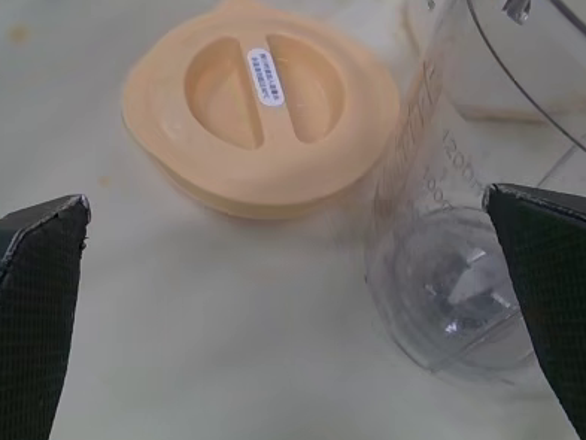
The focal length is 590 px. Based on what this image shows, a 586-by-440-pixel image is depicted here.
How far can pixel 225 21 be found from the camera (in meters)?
0.319

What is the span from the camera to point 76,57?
0.316 m

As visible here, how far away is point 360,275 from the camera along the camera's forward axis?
27.7cm

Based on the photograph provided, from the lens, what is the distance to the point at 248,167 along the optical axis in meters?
0.273

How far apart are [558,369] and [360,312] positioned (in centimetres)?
18.1

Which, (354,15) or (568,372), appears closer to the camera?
(568,372)

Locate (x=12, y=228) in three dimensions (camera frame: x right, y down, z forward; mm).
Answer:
(-37, 1, 75)

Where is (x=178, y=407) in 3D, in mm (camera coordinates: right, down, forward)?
(-46, 75, 236)

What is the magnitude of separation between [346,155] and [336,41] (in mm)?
78

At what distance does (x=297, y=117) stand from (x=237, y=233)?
7.1 centimetres

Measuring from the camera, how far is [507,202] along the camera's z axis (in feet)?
0.331

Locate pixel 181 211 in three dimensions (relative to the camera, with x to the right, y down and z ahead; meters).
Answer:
(-0.053, -0.004, 0.278)

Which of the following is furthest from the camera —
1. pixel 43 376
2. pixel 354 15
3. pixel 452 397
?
pixel 354 15

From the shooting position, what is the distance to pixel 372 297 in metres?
0.271

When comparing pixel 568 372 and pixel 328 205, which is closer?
pixel 568 372

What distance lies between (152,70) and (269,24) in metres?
0.072

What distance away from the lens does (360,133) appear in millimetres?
300

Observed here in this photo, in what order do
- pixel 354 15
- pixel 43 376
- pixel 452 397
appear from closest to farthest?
pixel 43 376 < pixel 452 397 < pixel 354 15

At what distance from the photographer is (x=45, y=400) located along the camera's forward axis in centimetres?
7.5

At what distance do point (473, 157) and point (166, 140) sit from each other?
0.172 meters

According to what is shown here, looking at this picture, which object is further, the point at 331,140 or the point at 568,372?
the point at 331,140

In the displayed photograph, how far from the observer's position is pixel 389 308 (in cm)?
25.6

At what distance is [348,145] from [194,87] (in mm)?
86
